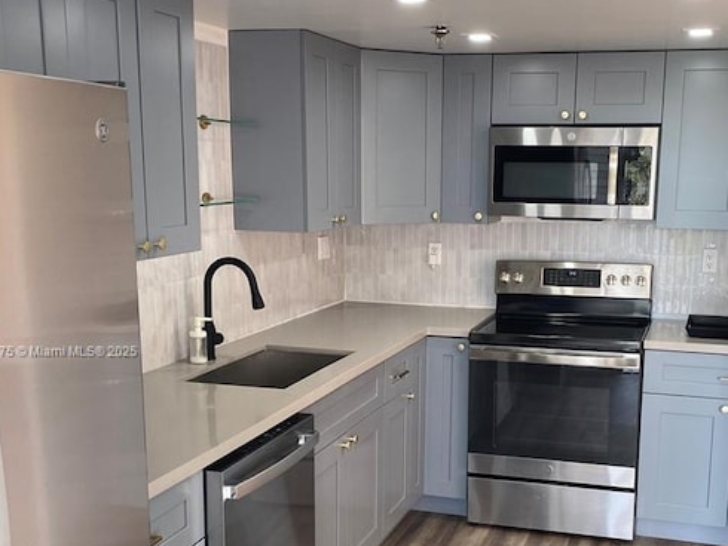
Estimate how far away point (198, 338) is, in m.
3.432
